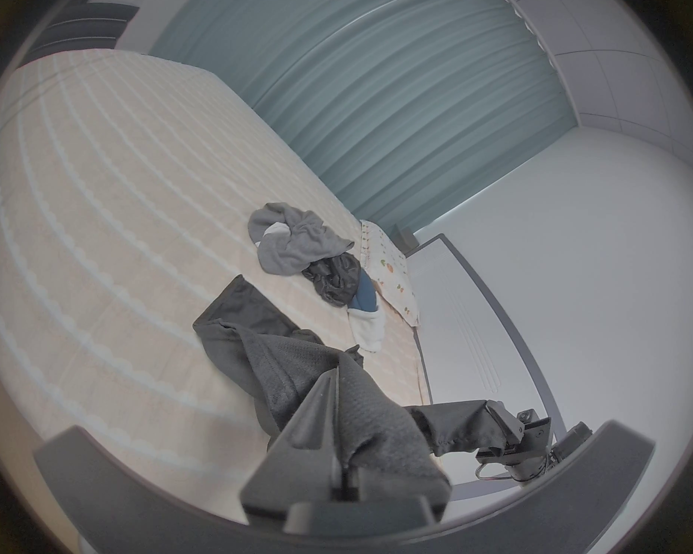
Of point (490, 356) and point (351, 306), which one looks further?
point (490, 356)

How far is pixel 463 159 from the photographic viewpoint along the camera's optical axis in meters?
1.287

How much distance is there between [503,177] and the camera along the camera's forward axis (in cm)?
128.0

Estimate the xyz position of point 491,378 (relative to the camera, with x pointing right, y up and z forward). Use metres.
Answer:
(0.541, -0.378, 0.566)

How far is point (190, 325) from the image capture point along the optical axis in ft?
0.724

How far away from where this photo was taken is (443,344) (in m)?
0.809

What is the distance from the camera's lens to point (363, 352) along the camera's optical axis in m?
0.533

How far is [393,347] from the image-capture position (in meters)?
0.707

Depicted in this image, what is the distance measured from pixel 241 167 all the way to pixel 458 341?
107.4 cm

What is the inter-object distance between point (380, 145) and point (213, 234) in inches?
56.70

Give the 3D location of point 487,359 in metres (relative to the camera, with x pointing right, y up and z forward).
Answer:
(0.557, -0.327, 0.624)

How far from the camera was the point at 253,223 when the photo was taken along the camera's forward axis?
1.374 feet

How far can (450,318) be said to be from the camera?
0.872 metres

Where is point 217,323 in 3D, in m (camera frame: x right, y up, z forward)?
(-0.166, -0.061, 0.218)

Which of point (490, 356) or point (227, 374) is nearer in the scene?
point (227, 374)

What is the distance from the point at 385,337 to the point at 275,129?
1.642 meters

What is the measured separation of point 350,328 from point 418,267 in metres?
0.913

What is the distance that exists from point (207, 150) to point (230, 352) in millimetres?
553

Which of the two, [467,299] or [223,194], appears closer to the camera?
[223,194]

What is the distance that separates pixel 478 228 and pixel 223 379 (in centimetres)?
151.8

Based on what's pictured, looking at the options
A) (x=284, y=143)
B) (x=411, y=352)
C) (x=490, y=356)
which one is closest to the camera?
(x=490, y=356)

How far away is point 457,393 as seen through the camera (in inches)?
24.32

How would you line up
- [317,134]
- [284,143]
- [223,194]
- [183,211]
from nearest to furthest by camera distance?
1. [183,211]
2. [223,194]
3. [284,143]
4. [317,134]
